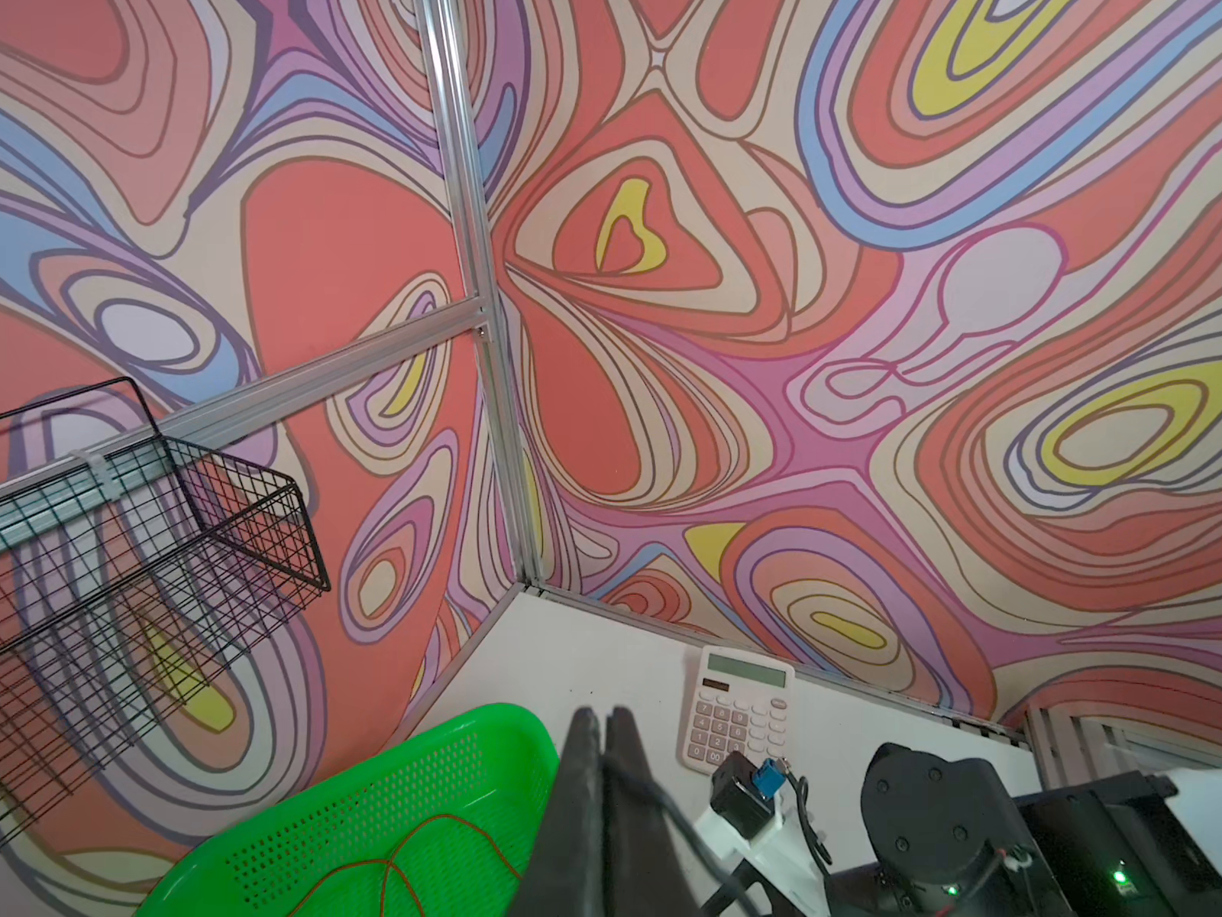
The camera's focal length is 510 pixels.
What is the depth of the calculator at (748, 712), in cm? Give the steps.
Actual size: about 11.8 cm
Edge pixels: (689, 708), (787, 716)
Apparent size = sqrt((787 - 689)^2 + (716 - 708)^2) = 98 px
Depth = focal length * actual size / apparent size = 510 * 11.8 / 98 = 61.4 cm
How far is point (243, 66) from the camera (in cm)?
44.2
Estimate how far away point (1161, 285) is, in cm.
42.2
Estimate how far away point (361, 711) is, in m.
0.646
